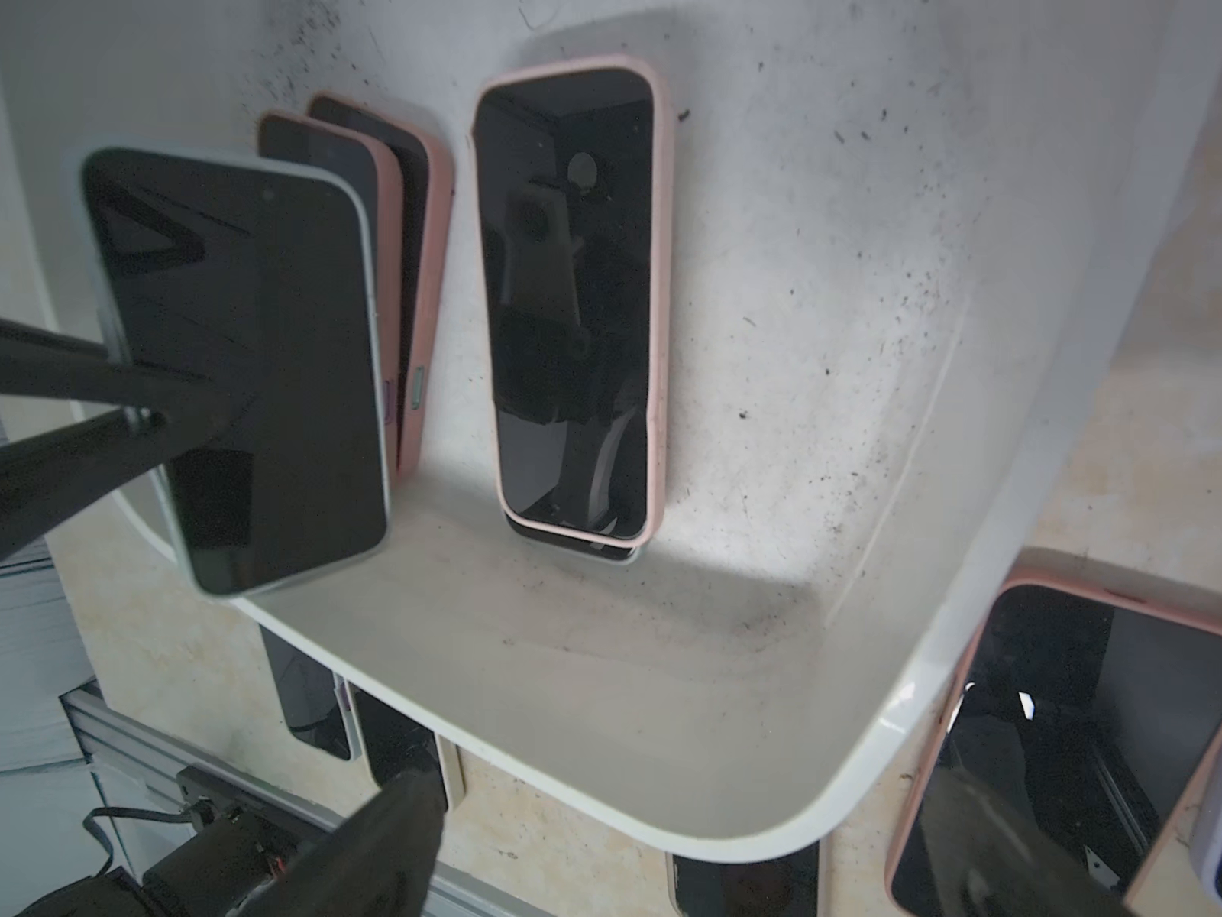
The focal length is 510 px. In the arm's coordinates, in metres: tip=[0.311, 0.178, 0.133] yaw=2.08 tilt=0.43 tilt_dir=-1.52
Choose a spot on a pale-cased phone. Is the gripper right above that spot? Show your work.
Pale-cased phone: at (255, 374)
Spot straight below the gripper: (803, 541)
Error right in the image: about -0.177 m
Error up in the image: about 0.059 m
Image right, in the arm's axes = (cos(yaw), sin(yaw)) = (cos(2.08), sin(2.08)) = (-0.487, 0.873)
Image up, in the arm's axes = (-sin(yaw), cos(yaw)) = (-0.873, -0.487)
Move = error right * image right + error up * image up = -0.177 * (-0.487, 0.873) + 0.059 * (-0.873, -0.487) = (0.035, -0.183) m
Goal = tip + move = (0.311, 0.178) + (0.035, -0.183) = (0.346, -0.005) m
Length of the move = sqrt(0.035^2 + (-0.183)^2) = 0.186 m
Lined up (within 0.02 m)? 0.186 >= 0.02, so no
